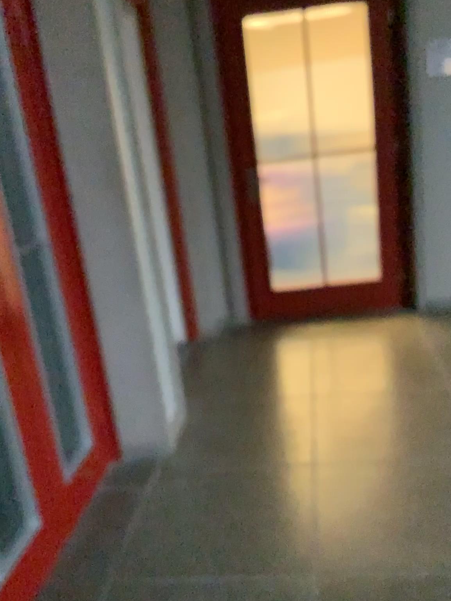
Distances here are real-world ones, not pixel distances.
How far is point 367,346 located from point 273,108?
168cm

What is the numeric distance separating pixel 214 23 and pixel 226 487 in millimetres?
2945

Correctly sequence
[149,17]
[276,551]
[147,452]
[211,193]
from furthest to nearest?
[211,193], [149,17], [147,452], [276,551]

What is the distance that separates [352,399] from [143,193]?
1442 mm

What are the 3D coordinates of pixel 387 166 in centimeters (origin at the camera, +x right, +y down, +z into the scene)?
(107, -88, 424)

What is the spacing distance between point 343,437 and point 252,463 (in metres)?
0.44

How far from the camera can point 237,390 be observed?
3.49m

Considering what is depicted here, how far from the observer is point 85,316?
2.71 meters

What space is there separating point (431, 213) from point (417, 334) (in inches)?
32.9

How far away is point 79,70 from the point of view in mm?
2489

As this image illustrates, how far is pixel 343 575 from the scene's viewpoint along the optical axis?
2.00 meters

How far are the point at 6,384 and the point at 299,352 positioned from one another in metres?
2.18

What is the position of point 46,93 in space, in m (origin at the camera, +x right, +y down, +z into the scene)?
(-0.68, -0.79, 2.48)

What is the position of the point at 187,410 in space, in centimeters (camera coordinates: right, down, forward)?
(-19, 57, 330)

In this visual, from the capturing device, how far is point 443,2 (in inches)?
153

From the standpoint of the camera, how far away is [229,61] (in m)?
4.18

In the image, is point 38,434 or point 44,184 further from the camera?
point 44,184

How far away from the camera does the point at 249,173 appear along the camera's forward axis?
438 centimetres

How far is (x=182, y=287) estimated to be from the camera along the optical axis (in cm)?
432

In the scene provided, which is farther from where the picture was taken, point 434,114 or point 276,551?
point 434,114

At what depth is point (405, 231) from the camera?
437cm

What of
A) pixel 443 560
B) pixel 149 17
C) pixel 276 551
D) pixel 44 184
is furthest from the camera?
pixel 149 17

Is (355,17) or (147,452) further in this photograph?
(355,17)
